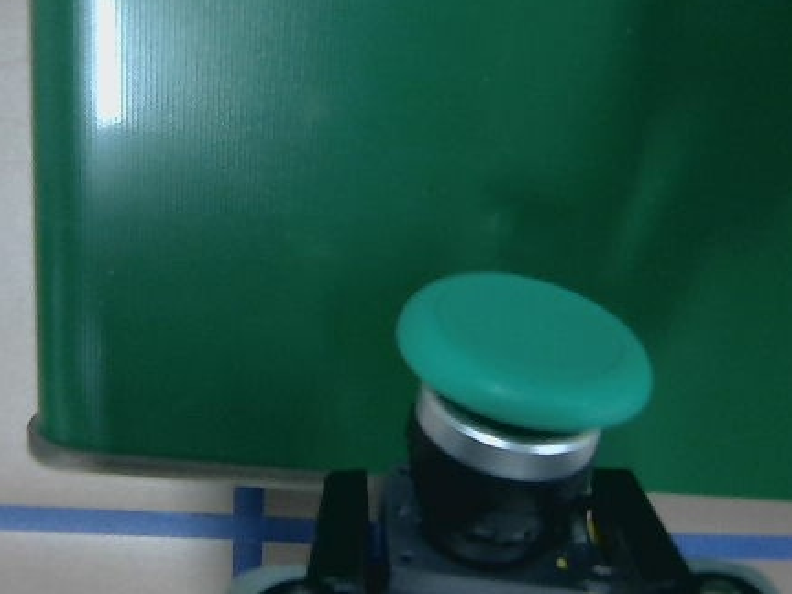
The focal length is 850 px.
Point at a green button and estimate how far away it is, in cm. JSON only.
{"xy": [514, 349], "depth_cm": 13.4}
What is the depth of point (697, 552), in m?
0.292
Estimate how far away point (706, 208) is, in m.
0.180
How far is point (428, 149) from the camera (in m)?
0.175
